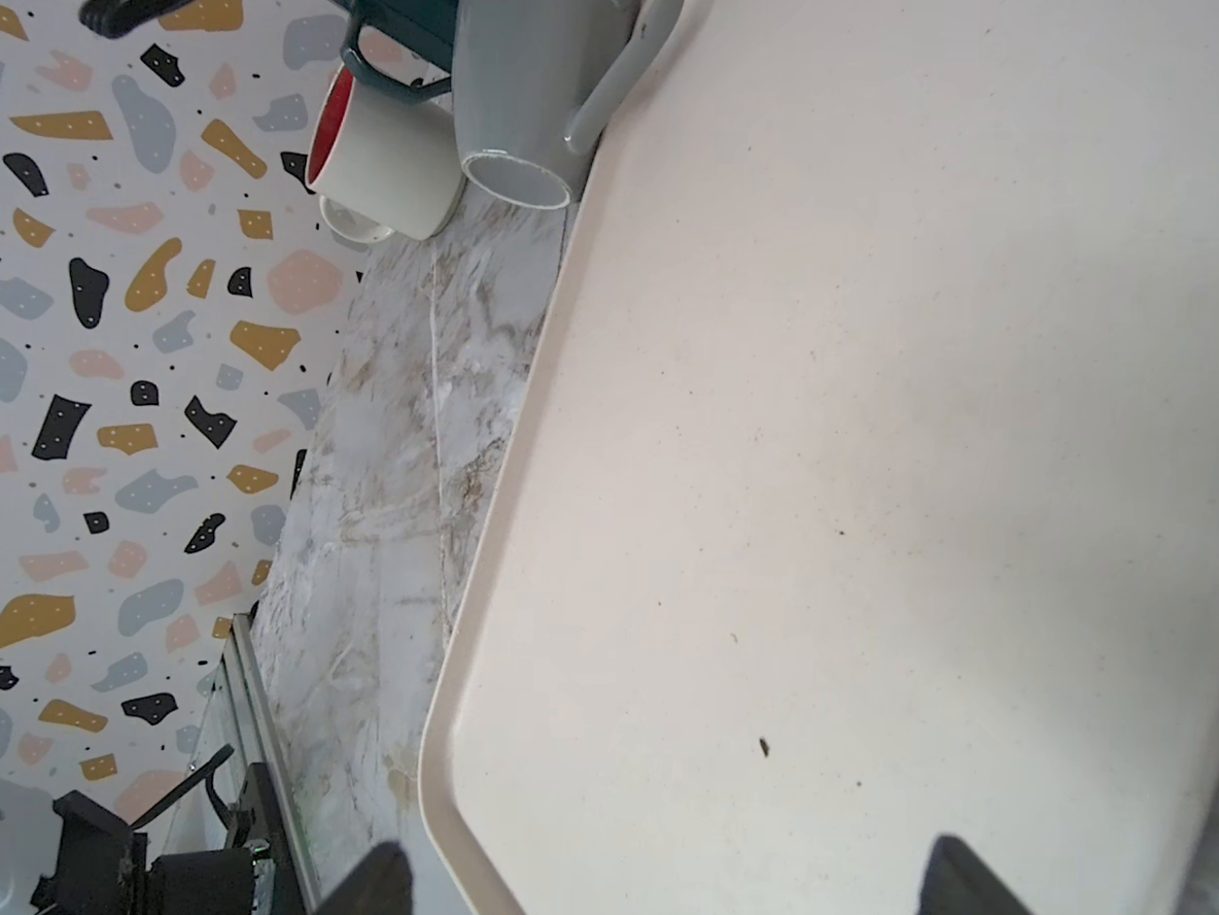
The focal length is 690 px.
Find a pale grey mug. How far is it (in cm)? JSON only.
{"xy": [554, 54], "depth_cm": 29.3}
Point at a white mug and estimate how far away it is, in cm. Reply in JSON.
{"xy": [383, 169], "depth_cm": 43.6}
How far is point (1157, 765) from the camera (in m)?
0.132
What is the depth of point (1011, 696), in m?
0.153
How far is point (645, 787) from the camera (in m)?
0.229
